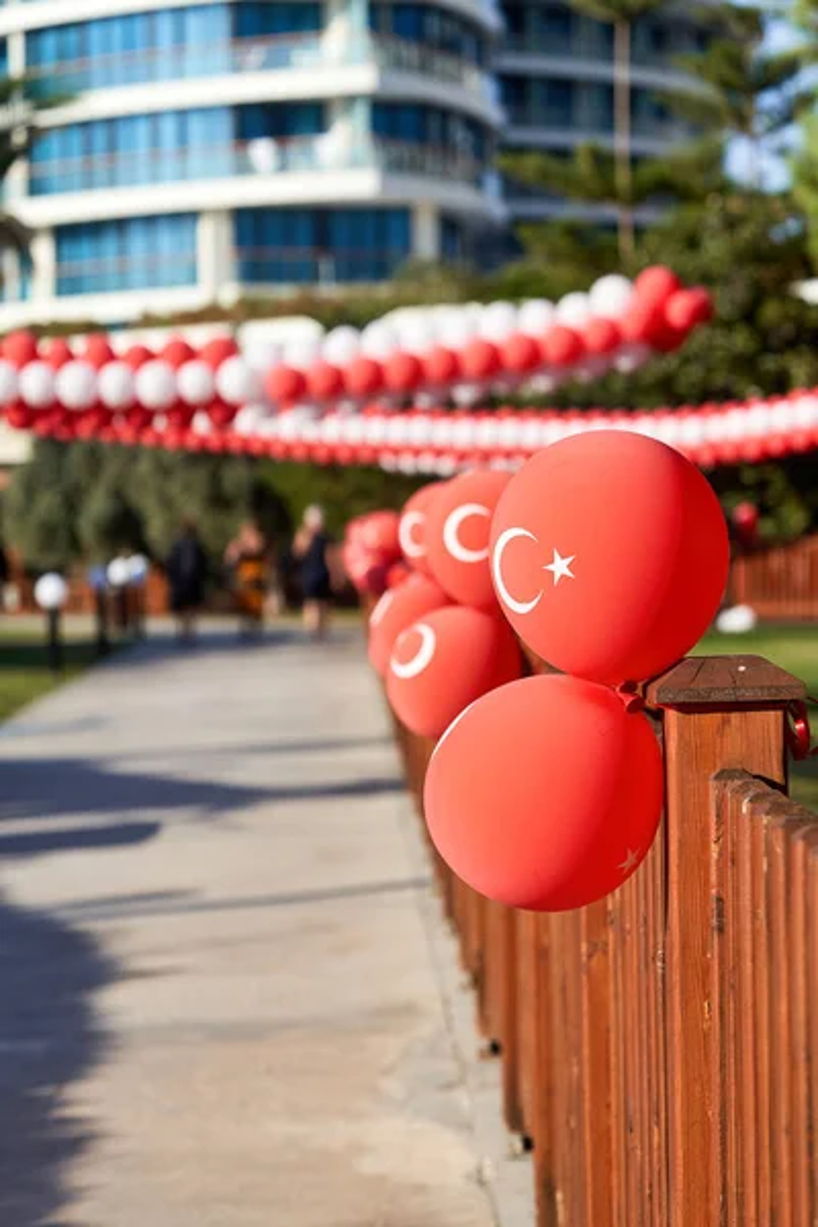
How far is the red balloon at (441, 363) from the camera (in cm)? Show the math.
Edges: (442, 346), (442, 386)
Physical span ~ 27.8 cm
Span in pixels = 386 - 346 = 40 px
Focal length ~ 2260 px
Distance = focal length * physical span / span in pixels = 2260 * 27.8 / 40 = 1570.7 cm
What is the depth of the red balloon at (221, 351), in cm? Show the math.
Edges: (204, 361), (234, 339)
Physical span ~ 24.9 cm
Span in pixels = sqrt((234 - 204)**2 + (361 - 339)**2) = 37 px
Distance = focal length * physical span / span in pixels = 2260 * 24.9 / 37 = 1520.9 cm
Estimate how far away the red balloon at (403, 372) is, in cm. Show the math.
Edges: (403, 351), (403, 392)
Physical span ~ 28.5 cm
Span in pixels = 392 - 351 = 41 px
Distance = focal length * physical span / span in pixels = 2260 * 28.5 / 41 = 1571.0 cm
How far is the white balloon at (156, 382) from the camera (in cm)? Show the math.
Edges: (156, 359), (157, 411)
Physical span ~ 34.5 cm
Span in pixels = sqrt((157 - 156)**2 + (411 - 359)**2) = 52 px
Distance = focal length * physical span / span in pixels = 2260 * 34.5 / 52 = 1499.4 cm
